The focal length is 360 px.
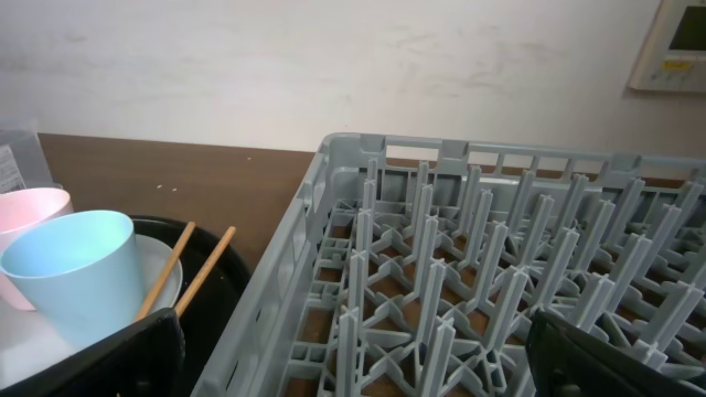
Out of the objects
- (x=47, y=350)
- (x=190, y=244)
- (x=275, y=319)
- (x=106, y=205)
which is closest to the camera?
(x=275, y=319)

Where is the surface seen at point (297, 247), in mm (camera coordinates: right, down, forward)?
(-39, 37, 267)

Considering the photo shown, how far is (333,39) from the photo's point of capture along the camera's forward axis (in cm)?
54.6

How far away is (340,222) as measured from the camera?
41.9cm

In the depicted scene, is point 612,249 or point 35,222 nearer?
point 35,222

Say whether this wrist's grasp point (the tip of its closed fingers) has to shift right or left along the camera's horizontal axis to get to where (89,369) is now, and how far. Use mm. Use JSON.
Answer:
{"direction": "left", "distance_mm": 46}

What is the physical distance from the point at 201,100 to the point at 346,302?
0.478 metres

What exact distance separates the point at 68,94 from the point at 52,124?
0.272 ft

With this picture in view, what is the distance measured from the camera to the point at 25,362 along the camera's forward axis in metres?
0.261

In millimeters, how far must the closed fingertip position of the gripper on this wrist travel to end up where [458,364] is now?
186

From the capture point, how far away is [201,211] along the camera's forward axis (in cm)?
45.6

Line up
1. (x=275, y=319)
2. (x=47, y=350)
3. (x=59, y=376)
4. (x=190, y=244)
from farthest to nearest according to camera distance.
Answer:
(x=190, y=244) > (x=47, y=350) > (x=275, y=319) > (x=59, y=376)

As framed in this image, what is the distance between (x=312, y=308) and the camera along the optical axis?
1.010 ft

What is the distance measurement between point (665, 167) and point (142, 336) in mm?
517

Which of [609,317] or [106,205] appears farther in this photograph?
[106,205]

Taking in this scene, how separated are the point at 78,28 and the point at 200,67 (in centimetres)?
20.8

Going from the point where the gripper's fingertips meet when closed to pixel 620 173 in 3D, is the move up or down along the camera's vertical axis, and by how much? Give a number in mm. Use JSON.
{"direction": "up", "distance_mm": 62}

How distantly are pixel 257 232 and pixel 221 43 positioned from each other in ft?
1.111

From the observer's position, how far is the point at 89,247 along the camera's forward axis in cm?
28.1

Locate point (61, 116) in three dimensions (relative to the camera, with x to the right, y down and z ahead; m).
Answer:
(-0.543, -0.152, 0.666)

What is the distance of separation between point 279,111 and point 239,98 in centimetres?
7.1

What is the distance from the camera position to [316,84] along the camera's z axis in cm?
58.2

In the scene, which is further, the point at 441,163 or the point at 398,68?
the point at 398,68

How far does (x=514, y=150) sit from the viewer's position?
0.408 meters

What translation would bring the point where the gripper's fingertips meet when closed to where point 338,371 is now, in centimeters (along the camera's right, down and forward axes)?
(-0.7, 6.9, 11.8)

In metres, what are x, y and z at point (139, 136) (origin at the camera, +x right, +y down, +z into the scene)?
(-0.395, -0.115, 0.667)

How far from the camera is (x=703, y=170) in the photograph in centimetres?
39.2
